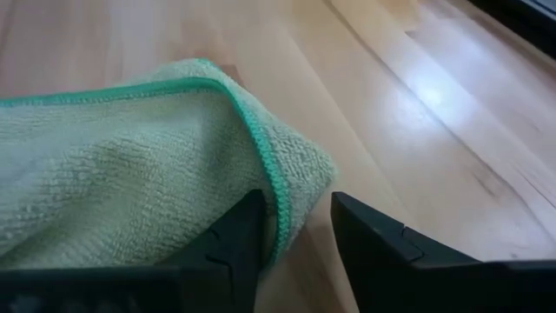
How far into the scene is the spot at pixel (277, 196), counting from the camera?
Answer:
3.8 inches
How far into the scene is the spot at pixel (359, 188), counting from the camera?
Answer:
4.4 inches
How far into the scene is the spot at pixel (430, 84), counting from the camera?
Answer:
6.1 inches
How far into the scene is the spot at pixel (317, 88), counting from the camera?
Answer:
5.6 inches
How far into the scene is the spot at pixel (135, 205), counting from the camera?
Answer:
3.9 inches
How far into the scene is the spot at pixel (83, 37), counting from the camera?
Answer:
5.6 inches
